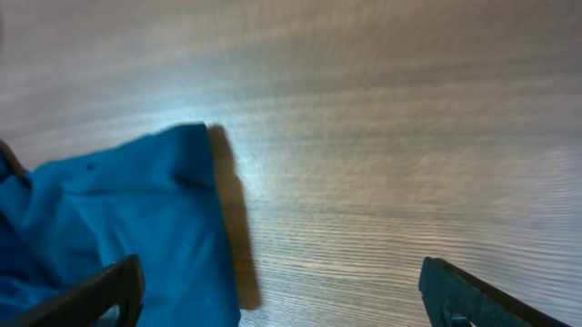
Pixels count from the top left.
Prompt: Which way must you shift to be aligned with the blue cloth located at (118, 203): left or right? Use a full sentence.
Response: The side of the gripper that the blue cloth is on is the left.

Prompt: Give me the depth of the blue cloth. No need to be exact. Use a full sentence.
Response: From the lens, the blue cloth is about 297 millimeters away.

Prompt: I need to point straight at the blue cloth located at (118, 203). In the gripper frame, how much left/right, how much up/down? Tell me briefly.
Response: Move 173 millimeters to the left and 90 millimeters down.

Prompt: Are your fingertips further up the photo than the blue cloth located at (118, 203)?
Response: No.

